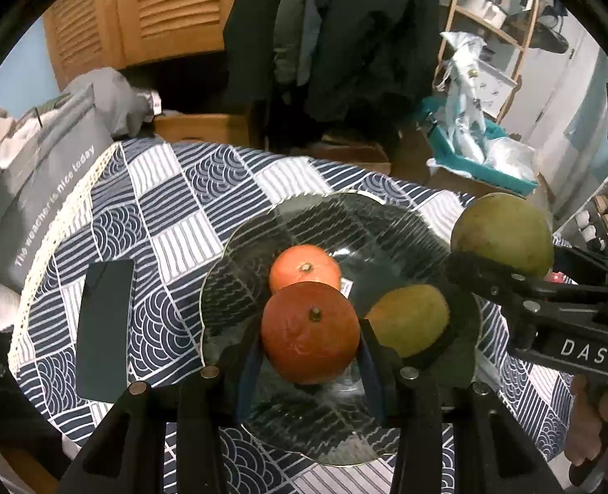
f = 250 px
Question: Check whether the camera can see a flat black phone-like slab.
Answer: yes

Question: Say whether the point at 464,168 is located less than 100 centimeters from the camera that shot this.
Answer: yes

